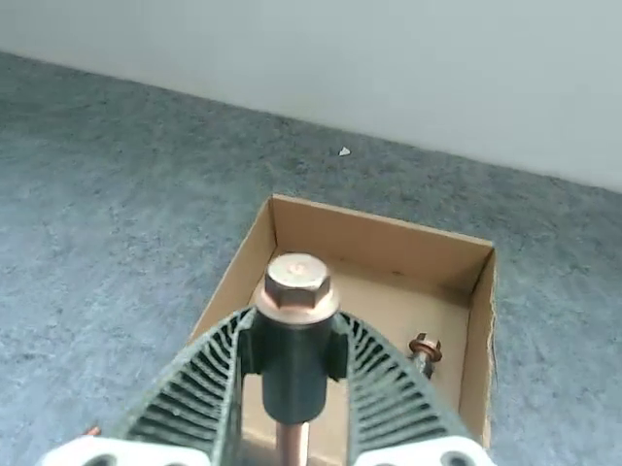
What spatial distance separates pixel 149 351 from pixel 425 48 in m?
0.301

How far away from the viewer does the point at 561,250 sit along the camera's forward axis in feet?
1.094

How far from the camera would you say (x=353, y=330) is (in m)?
0.111

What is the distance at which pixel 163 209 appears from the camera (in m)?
0.368

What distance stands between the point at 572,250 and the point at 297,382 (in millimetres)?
298

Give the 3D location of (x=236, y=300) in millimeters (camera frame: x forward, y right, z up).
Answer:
(285, -56, -44)

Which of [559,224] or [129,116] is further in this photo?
[129,116]

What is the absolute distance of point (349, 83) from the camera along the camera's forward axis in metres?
0.393

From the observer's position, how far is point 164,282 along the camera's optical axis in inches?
12.63

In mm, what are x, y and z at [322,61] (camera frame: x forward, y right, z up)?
(388, 0, 152)

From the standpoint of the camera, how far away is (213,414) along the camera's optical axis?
81 mm

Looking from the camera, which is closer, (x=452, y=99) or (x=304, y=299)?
(x=304, y=299)

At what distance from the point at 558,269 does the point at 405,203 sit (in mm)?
124

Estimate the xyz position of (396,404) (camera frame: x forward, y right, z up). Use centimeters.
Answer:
(8.6, 1.4, -3.3)

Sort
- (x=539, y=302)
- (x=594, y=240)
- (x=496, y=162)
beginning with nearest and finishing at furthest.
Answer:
(x=539, y=302), (x=594, y=240), (x=496, y=162)

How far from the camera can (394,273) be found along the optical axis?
320mm

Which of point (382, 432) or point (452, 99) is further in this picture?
point (452, 99)

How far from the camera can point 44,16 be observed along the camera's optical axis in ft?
1.537

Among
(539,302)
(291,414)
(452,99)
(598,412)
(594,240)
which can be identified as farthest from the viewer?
(452,99)

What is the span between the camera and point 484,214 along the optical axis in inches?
14.11

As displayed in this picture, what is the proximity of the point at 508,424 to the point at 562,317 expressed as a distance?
3.47 inches

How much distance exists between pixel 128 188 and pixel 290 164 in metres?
0.143

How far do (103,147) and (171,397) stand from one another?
39.9cm
